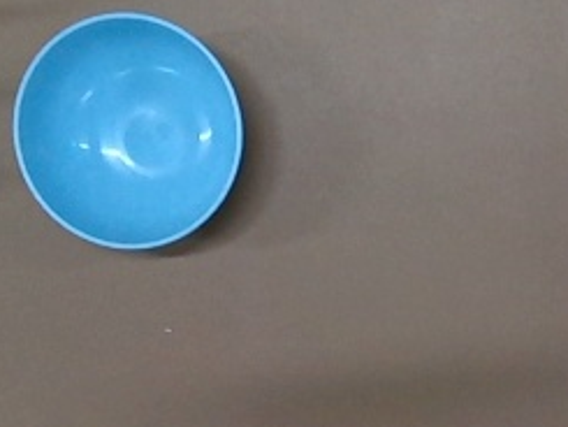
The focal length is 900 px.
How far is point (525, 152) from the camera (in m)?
0.558
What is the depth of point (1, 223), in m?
0.581
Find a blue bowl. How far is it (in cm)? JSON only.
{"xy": [128, 126], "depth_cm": 55.3}
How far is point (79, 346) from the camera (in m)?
0.588
